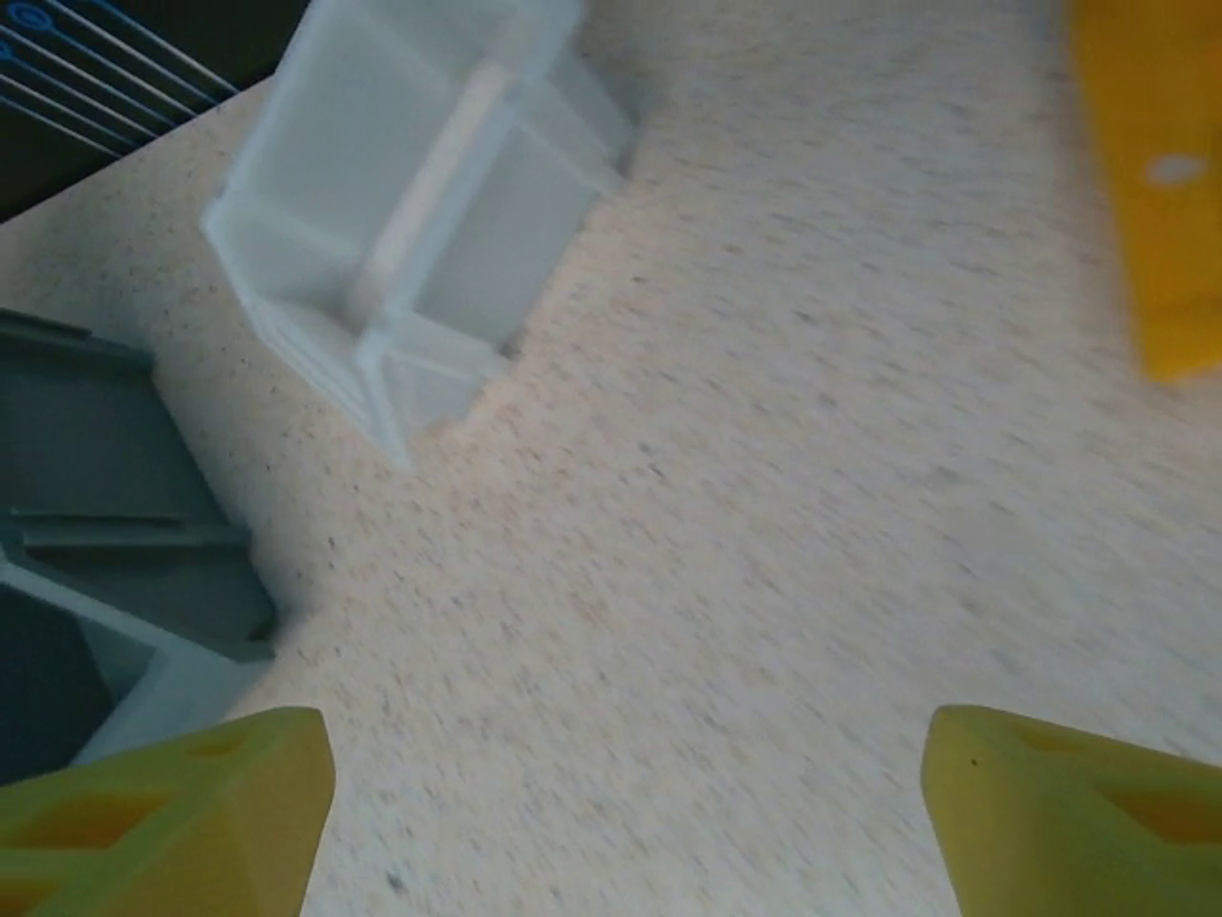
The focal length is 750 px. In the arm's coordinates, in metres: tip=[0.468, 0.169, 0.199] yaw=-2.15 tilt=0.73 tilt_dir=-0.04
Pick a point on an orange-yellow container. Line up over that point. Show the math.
Orange-yellow container: pixel (1148, 56)
Spot straight below the gripper: (847, 637)
Gap right in the picture ≈ 0.094 m
Gap up in the picture ≈ 0.159 m
Picture right, in the arm's axes = (cos(yaw), sin(yaw)) = (cos(-2.15), sin(-2.15)) = (-0.547, -0.837)
Picture up, in the arm's axes = (-sin(yaw), cos(yaw)) = (0.837, -0.547)
Move = gap right * picture right + gap up * picture up = 0.094 * (-0.547, -0.837) + 0.159 * (0.837, -0.547) = (0.082, -0.166) m
Target = tip + move = (0.468, 0.169) + (0.082, -0.166) = (0.550, 0.003) m
Length of the move = sqrt(0.082^2 + (-0.166)^2) = 0.185 m
Already lined up (within 0.02 m)? 0.185 >= 0.02, so no
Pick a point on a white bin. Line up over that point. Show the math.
White bin: pixel (422, 167)
Spot straight below the gripper: (847, 637)
Gap right in the picture ≈ -0.187 m
Gap up in the picture ≈ 0.220 m
Picture right, in the arm's axes = (cos(yaw), sin(yaw)) = (cos(-2.15), sin(-2.15)) = (-0.547, -0.837)
Picture up, in the arm's axes = (-sin(yaw), cos(yaw)) = (0.837, -0.547)
Move = gap right * picture right + gap up * picture up = -0.187 * (-0.547, -0.837) + 0.220 * (0.837, -0.547) = (0.286, 0.036) m
Target = tip + move = (0.468, 0.169) + (0.286, 0.036) = (0.754, 0.205) m
Length of the move = sqrt(0.286^2 + 0.036^2) = 0.288 m
Already lined up (within 0.02 m)? 0.288 >= 0.02, so no
